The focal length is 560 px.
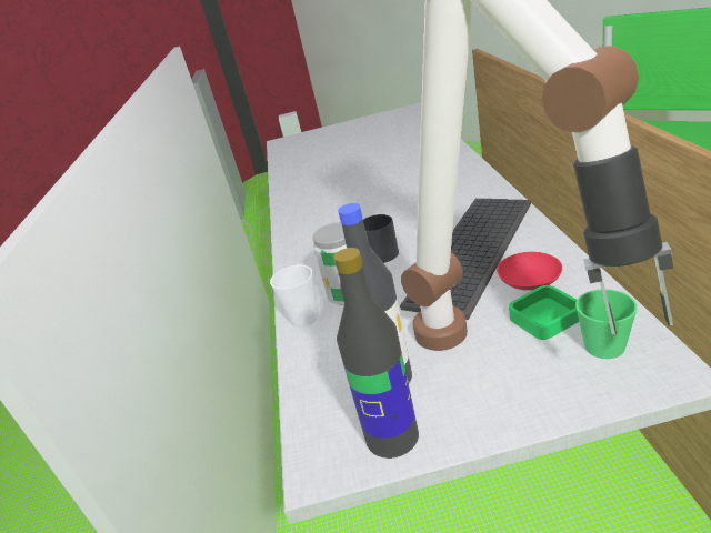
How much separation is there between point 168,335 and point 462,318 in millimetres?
540

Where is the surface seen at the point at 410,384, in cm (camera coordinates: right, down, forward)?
(8.5, 18.3, 86.2)

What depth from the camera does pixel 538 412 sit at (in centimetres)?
76.6

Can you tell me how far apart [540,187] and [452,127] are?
117.5cm

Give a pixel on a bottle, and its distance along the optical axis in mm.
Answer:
(373, 364), 666 mm

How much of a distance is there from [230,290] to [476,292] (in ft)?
3.026

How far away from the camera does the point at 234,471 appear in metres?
1.245

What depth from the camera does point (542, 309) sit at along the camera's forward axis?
94.5 centimetres

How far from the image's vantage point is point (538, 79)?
1.589m

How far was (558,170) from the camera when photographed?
160.8 cm

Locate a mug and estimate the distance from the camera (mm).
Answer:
(382, 237), 1154 mm

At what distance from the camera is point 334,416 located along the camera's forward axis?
83.7 centimetres

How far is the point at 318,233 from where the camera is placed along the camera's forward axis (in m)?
1.044

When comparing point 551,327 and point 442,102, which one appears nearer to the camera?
point 442,102

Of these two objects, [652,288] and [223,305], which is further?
[223,305]

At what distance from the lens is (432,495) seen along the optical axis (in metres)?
1.485

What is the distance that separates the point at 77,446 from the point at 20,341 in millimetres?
142

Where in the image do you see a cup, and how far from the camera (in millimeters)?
[297,297], 1004 millimeters

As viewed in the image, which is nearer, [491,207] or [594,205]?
[594,205]

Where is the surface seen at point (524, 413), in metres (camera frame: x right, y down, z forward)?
(0.233, 0.203, 0.769)
